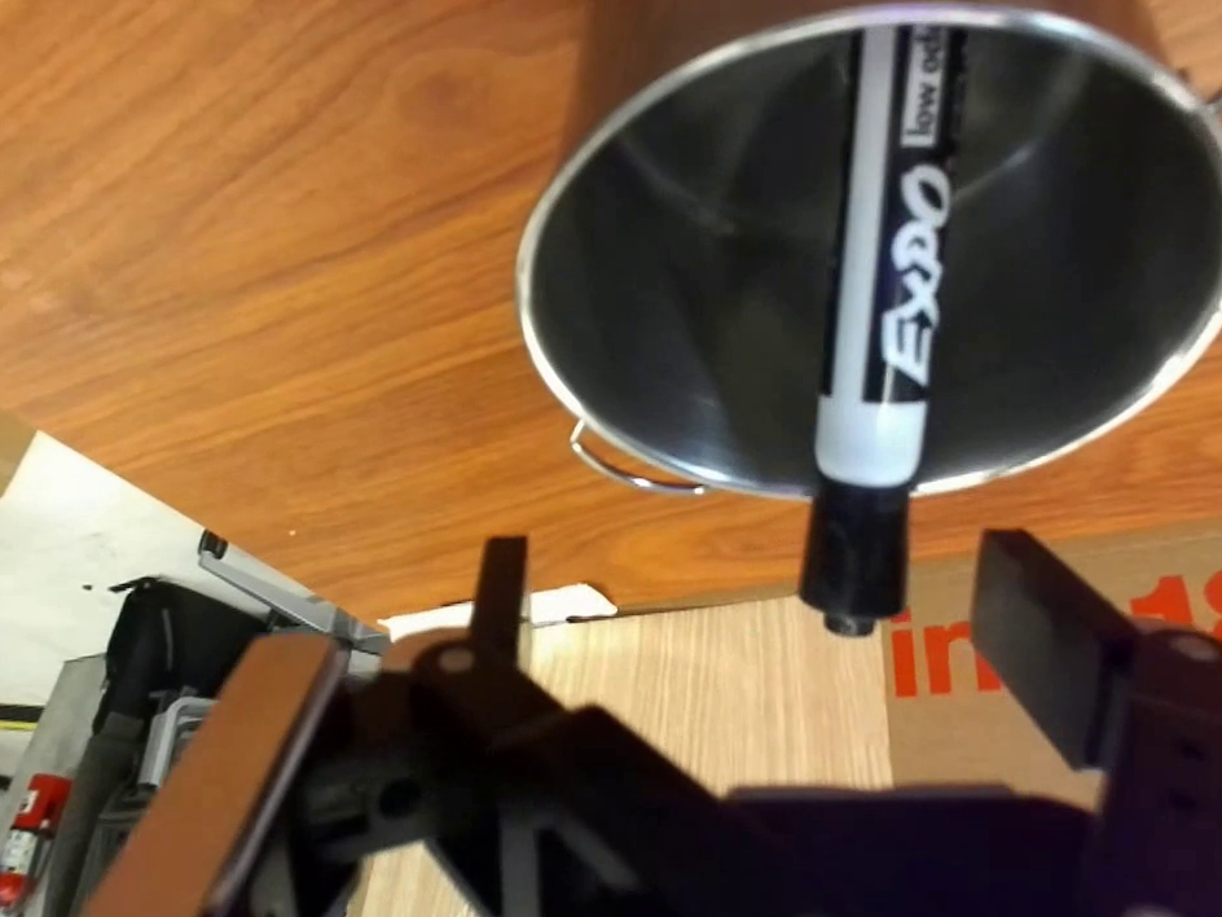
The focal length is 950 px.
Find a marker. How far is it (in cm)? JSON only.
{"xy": [909, 60], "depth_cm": 12.3}
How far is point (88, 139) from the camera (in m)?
0.216
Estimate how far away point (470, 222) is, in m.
0.222
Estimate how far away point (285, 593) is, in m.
2.162
